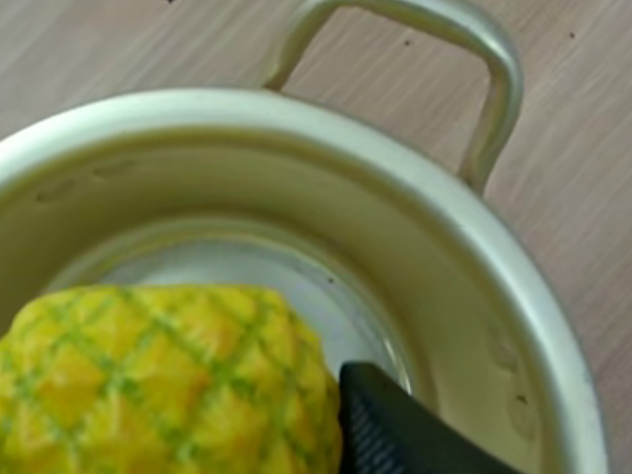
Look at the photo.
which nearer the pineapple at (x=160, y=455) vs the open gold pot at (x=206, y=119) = the pineapple
